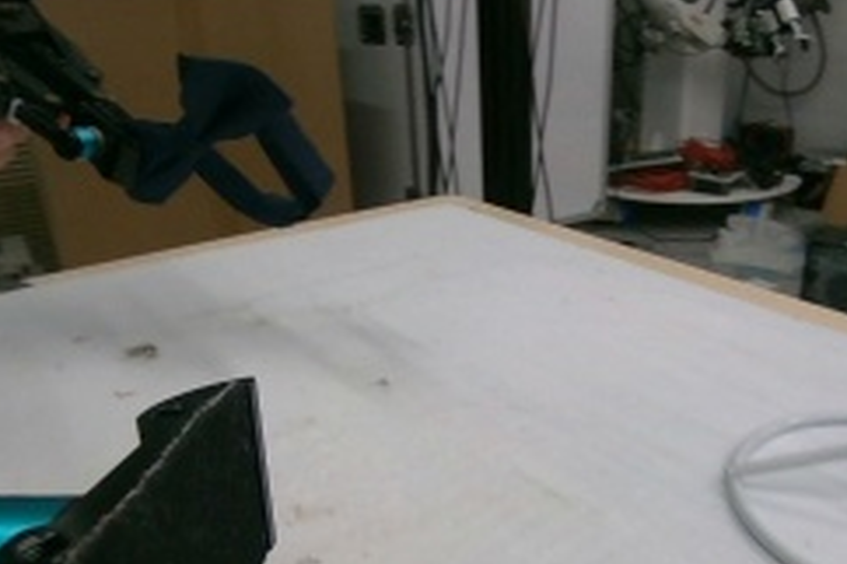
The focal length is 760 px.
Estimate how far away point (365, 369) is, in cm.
42.7
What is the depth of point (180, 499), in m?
0.08
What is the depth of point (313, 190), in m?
0.39
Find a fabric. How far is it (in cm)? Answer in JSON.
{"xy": [236, 103], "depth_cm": 34.5}
